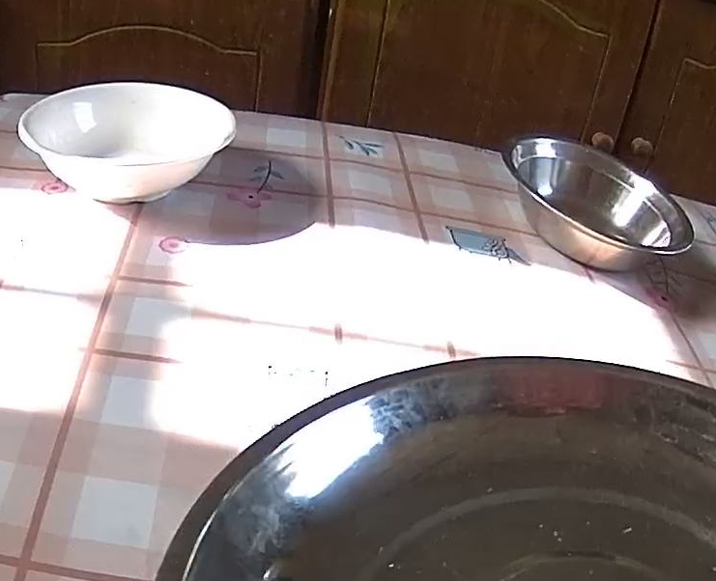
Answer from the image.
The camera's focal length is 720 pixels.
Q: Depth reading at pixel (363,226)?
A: 20.7 inches
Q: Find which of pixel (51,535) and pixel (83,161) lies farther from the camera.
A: pixel (83,161)
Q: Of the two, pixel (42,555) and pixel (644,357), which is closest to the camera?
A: pixel (42,555)
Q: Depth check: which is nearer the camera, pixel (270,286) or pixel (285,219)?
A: pixel (270,286)
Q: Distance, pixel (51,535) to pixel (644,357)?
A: 15.4 inches
